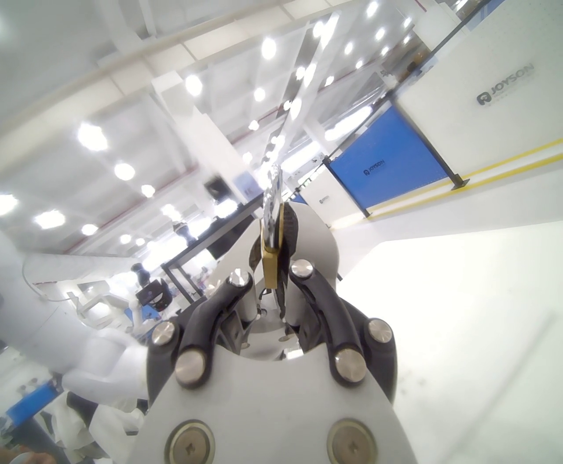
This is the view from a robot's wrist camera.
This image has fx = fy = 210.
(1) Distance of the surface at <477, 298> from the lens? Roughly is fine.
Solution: 12 in
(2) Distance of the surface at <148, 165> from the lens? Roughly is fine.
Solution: 151 in
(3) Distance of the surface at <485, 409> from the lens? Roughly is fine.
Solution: 7 in
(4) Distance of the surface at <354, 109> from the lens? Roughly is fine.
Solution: 226 in
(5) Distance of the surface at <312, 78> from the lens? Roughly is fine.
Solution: 161 in
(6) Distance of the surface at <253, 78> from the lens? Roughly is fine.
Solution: 142 in
